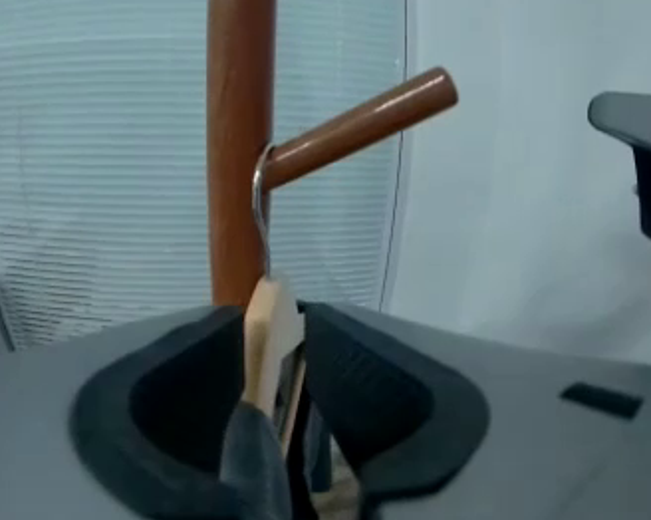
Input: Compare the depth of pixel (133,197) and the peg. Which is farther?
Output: pixel (133,197)
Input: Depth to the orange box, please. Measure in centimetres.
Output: Can't see any orange box.
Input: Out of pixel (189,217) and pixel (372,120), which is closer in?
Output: pixel (372,120)
